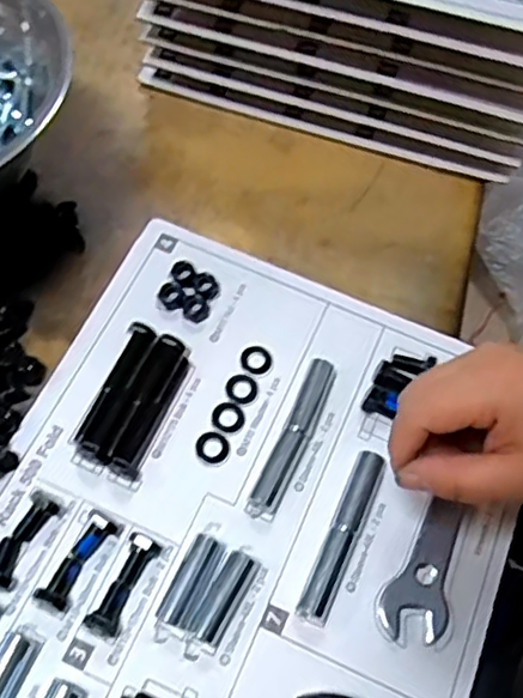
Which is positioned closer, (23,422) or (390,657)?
(390,657)

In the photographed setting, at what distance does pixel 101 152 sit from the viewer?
508 mm

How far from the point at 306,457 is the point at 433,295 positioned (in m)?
0.143

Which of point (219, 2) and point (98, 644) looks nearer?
point (98, 644)

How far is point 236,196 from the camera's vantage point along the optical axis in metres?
0.503

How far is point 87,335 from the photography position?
1.428ft

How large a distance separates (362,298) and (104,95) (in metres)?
0.251

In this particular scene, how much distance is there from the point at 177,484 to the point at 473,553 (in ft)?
0.552

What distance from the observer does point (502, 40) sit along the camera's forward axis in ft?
1.386

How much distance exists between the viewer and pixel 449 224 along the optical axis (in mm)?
495

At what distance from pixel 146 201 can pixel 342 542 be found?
0.878 ft

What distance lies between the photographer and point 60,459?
15.74 inches

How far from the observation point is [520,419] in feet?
1.030

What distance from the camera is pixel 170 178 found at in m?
0.505

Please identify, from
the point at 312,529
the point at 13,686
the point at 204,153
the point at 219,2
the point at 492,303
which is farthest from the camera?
the point at 492,303

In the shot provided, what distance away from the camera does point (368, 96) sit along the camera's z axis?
49.1cm

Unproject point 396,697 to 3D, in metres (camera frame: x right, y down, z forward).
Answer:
(0.068, 0.176, 0.354)

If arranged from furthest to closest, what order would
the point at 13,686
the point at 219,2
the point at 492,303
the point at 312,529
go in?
the point at 492,303
the point at 219,2
the point at 312,529
the point at 13,686

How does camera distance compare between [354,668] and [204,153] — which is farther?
[204,153]

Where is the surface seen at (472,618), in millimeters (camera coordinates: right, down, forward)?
(112, 143, 373)

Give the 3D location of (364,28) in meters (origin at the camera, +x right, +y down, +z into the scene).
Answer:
(0.065, -0.202, 0.448)

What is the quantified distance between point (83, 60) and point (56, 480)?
1.079 ft
